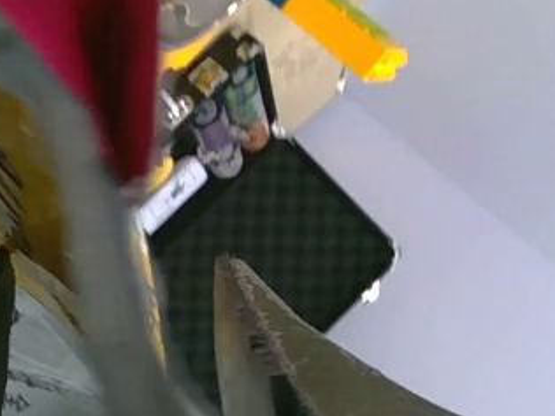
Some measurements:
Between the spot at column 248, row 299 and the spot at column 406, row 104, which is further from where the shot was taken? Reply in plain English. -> The spot at column 406, row 104 lies farther out.
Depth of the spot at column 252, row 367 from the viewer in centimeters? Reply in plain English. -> The camera is 10.2 centimetres from the spot at column 252, row 367.
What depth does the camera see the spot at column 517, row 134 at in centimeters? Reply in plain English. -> I'd say 95.2 centimetres.
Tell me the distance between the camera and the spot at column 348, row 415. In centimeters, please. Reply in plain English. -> It's 7.8 centimetres away.
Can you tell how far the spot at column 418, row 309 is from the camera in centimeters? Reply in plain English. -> The spot at column 418, row 309 sits about 102.0 centimetres away.
